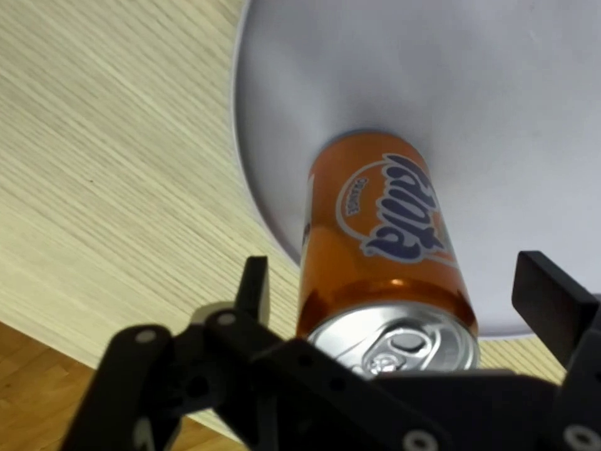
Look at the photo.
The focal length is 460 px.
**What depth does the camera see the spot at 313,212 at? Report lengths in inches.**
~6.9 inches

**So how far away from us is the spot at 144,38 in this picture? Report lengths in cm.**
~18.6 centimeters

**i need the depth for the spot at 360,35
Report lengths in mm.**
~180 millimeters

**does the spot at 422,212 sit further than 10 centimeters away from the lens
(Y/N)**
Y

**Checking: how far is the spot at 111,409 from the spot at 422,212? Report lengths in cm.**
~11.3 centimeters

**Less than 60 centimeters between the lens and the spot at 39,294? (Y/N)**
Y

